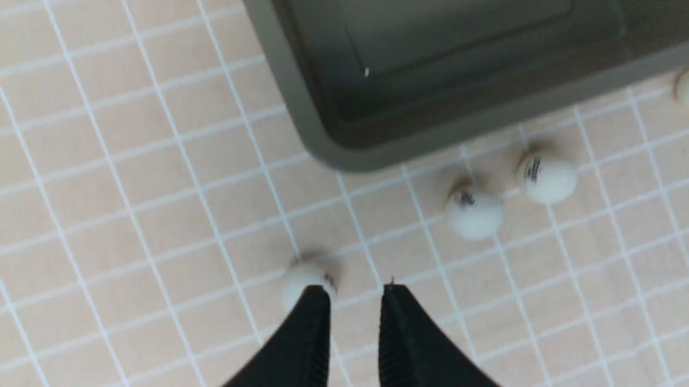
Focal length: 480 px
Input: How far is the ball near column 301, row 277 from where the picture was taken (inches)? A rough figure will do.
Output: 13 inches
